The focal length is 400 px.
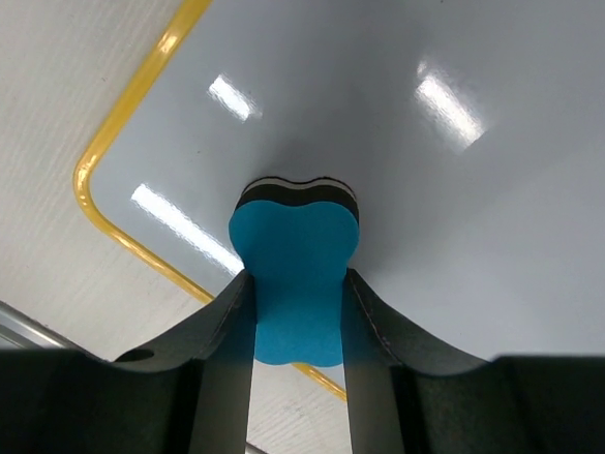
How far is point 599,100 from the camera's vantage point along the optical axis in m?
0.113

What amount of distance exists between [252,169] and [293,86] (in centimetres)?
3.1

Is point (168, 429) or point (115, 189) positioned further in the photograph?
point (115, 189)

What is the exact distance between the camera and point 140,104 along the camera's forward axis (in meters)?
0.128

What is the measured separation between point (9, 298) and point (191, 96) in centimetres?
13.9

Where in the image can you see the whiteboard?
(434, 173)

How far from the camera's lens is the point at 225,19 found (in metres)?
0.112

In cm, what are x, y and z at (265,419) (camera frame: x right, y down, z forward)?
(-2.0, 10.3, 21.4)

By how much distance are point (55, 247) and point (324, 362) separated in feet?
0.390

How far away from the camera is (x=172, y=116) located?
0.423ft

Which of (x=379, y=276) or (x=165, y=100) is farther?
(x=379, y=276)

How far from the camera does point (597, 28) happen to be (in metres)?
0.104

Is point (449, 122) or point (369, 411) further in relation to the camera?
point (449, 122)

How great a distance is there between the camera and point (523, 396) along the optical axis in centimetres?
3.3

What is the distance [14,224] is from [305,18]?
139 mm

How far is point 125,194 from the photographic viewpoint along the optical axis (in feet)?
0.483

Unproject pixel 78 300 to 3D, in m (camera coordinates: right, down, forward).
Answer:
(-0.101, 0.033, 0.181)

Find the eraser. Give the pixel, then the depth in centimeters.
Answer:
(296, 267), 12.9 centimeters

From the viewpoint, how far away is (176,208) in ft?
0.485
